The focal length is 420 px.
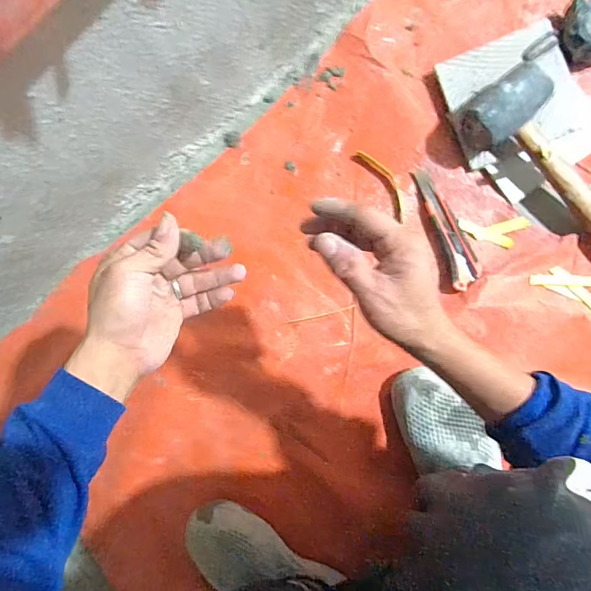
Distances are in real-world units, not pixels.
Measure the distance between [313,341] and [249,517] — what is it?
259 millimetres

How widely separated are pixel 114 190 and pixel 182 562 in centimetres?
54.7

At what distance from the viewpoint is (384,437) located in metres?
0.569

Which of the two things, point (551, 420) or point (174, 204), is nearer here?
point (551, 420)

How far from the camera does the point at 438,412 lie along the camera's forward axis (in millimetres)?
525

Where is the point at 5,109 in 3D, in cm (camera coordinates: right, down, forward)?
(-24.6, -15.6, 36.2)

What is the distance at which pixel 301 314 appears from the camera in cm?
59.0

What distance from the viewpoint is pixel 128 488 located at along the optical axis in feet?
2.039

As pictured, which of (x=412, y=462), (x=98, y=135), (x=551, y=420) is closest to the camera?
(x=551, y=420)

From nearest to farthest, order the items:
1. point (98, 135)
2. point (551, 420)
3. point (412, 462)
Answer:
point (551, 420) < point (98, 135) < point (412, 462)

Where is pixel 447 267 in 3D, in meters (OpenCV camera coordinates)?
(0.201, -0.034, 0.564)

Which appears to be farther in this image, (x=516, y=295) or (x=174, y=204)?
(x=174, y=204)

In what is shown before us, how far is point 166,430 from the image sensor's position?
2.023 ft

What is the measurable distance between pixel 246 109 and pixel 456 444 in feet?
1.736

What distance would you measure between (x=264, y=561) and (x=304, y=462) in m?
0.136

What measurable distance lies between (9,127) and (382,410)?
521 millimetres

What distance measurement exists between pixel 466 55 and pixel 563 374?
43.6cm

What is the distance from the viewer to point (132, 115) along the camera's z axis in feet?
1.575

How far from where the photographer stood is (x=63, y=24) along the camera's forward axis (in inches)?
13.07

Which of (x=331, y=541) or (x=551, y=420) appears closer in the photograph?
(x=551, y=420)

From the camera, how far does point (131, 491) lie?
2.039ft

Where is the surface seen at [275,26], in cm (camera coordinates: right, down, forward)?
(-2.4, -32.6, 53.1)

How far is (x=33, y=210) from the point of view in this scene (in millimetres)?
479
